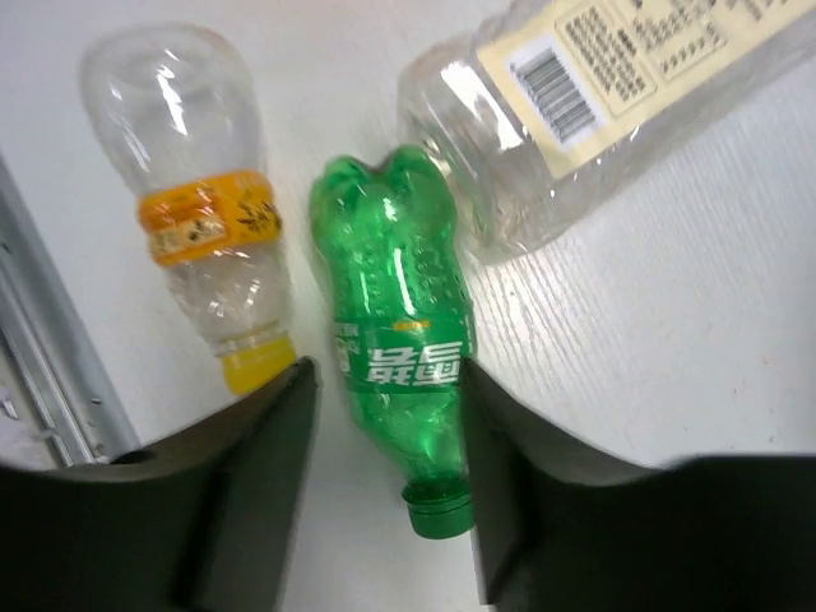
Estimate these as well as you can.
Trimming the picture strip by strip from its top, does the green bottle at 384,222 survive longer than the green cap at 443,517?
no
If your eyes travel up the frame, which of the green cap at 443,517 or the green bottle at 384,222 is the final one they meet?
the green bottle
